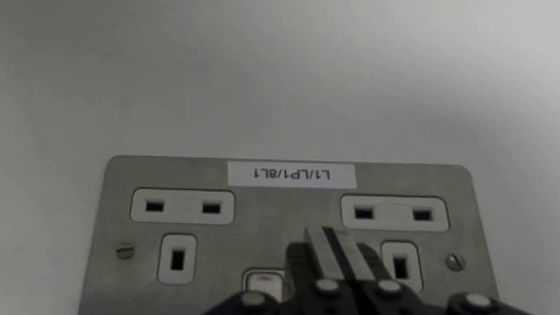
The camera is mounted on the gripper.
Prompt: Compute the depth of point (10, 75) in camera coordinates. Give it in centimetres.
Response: 23.2

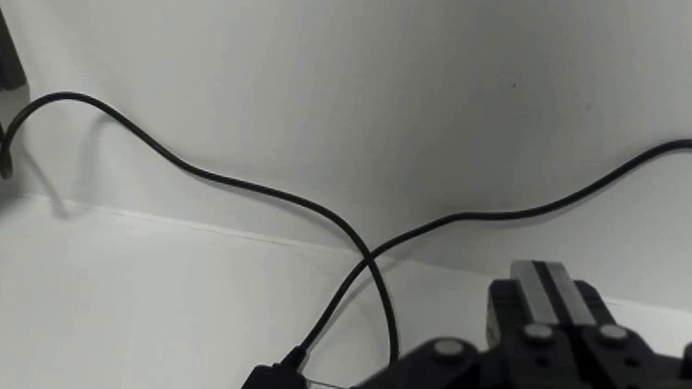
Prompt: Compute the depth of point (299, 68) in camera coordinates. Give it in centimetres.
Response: 54.4

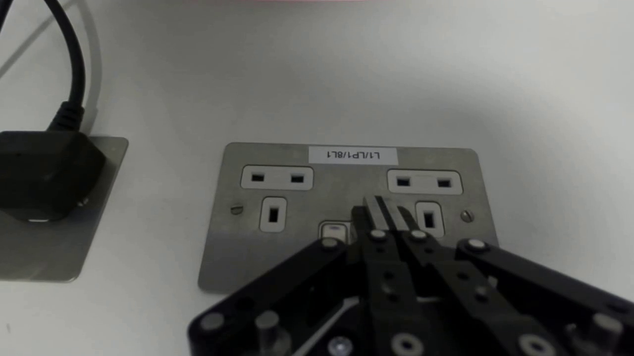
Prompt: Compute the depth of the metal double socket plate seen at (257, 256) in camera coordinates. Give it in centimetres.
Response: 16.8

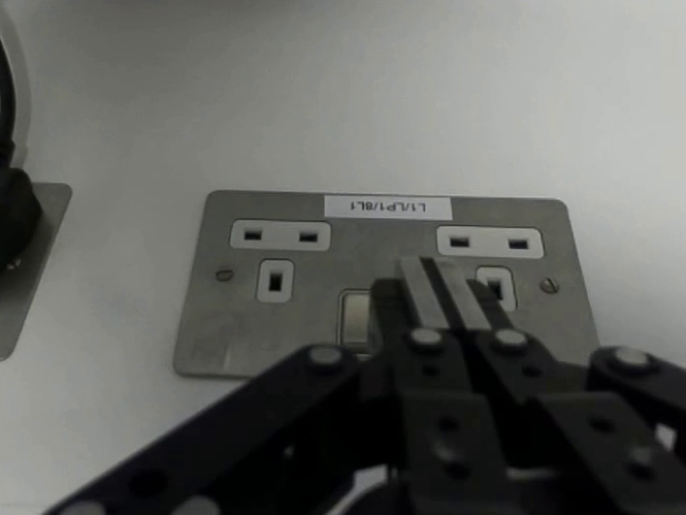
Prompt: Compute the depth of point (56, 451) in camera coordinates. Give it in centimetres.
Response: 22.7

